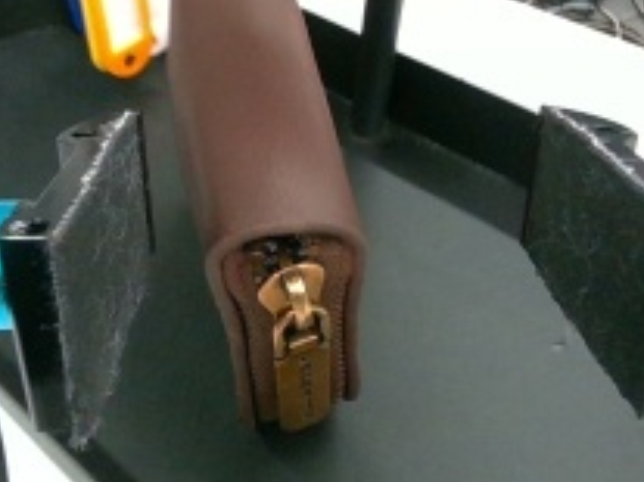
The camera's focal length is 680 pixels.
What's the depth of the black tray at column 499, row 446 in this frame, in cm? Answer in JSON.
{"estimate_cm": 16.6}

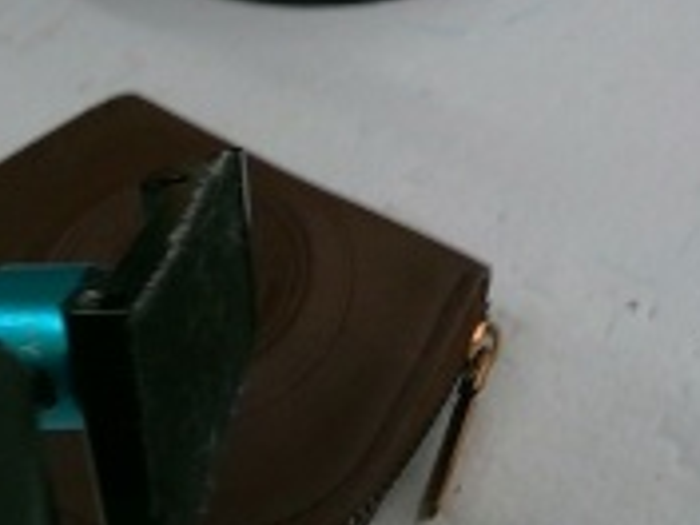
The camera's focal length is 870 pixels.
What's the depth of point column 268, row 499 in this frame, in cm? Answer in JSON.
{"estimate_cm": 13.5}

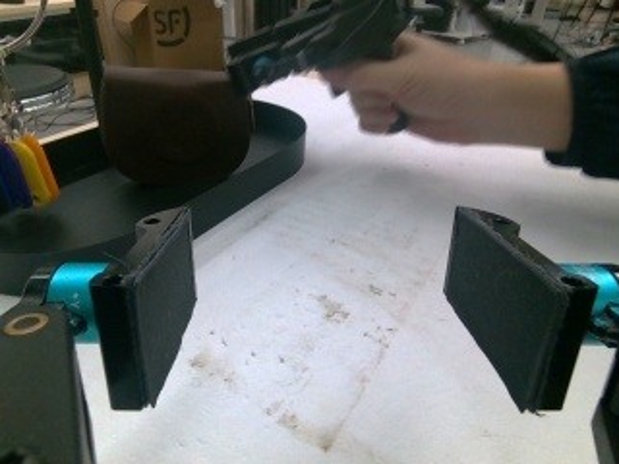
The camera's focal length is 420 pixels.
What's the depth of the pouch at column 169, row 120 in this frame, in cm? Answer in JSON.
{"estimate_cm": 29.3}

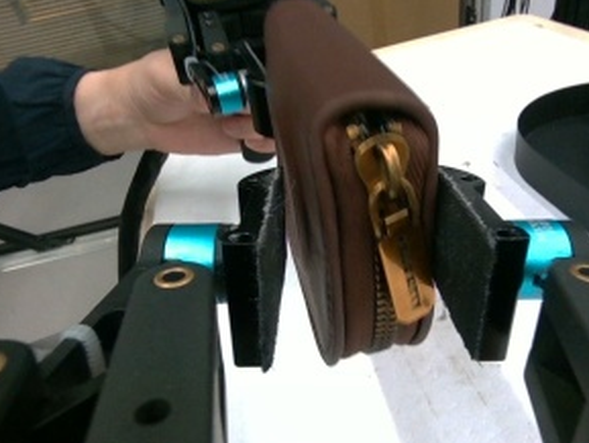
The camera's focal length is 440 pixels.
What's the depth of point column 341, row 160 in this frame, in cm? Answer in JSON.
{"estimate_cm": 9.0}

